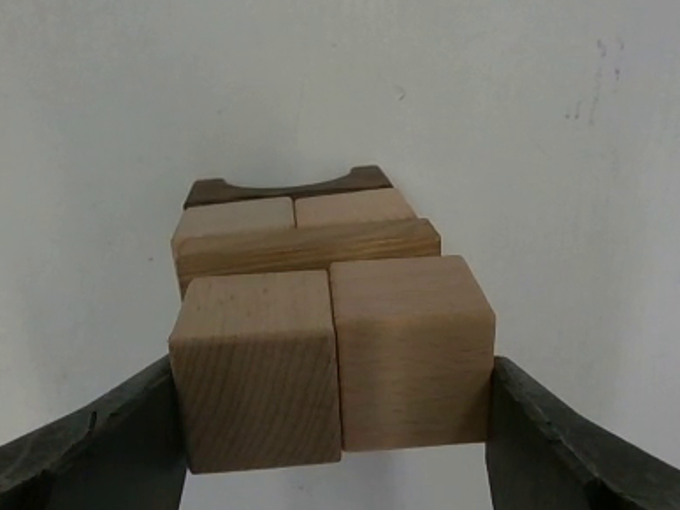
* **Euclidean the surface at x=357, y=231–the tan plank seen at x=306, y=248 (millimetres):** 13
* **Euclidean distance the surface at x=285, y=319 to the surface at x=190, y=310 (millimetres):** 20
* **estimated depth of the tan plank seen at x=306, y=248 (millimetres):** 159
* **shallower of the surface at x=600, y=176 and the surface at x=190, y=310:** surface at x=190, y=310
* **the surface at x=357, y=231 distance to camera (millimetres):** 162
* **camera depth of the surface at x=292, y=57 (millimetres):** 211
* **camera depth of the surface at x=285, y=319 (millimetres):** 128
